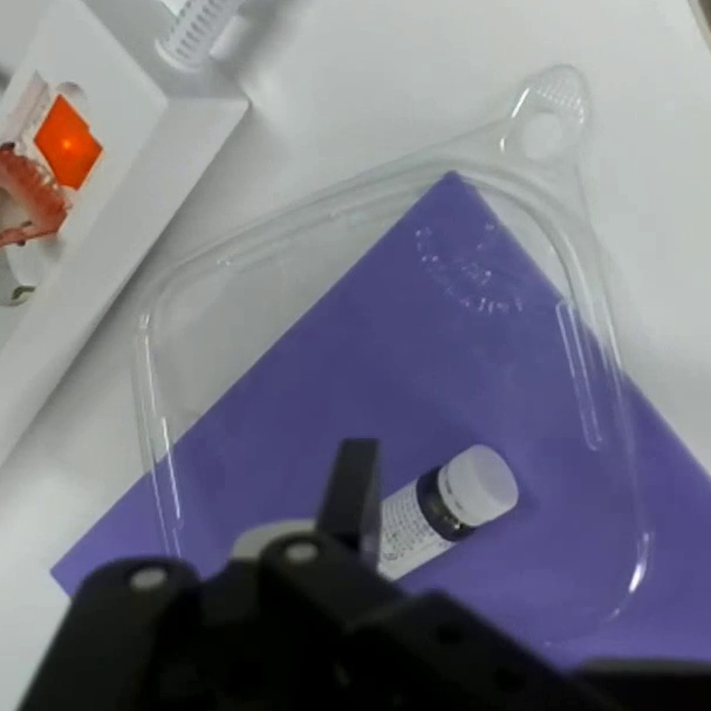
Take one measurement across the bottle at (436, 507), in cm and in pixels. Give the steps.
True span ≈ 2.2 cm
Endpoints: (418, 479), (458, 541)
Apparent span = √((458 − 418)² + (541 − 479)²) = 74 px
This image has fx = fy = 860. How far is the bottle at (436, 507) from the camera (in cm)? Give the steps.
Distance from the camera = focal length × true span / apparent span = 860 × 2.2 / 74 = 25.6 cm
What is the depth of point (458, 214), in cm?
25.8
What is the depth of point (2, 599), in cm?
39.9
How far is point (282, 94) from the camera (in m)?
0.270
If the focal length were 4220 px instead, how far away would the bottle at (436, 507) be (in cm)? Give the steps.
Distance from the camera = focal length × true span / apparent span = 4220 × 2.2 / 74 = 125.5 cm
